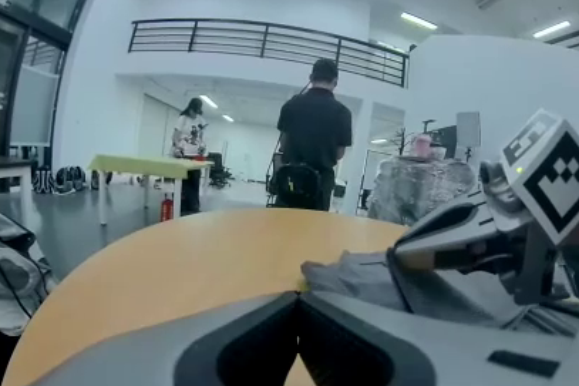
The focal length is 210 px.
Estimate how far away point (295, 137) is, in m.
1.32
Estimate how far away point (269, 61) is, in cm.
381.8
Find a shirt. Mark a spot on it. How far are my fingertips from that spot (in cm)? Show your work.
Where the fingertips would meet: at (308, 284), depth ≈ 11.0 cm
Shirt: at (315, 126), depth ≈ 128.4 cm
Forward = object depth - fingertip depth = 128.4 - 11.0 = 117.4 cm
Right of the fingertips ≈ 12.3 cm
Down from the fingertips ≈ -41.4 cm
Distance = √(forward² + right² + down²) = √(117.4² + 12.3² + (-41.4)²) = 125.1 cm
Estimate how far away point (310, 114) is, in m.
1.28
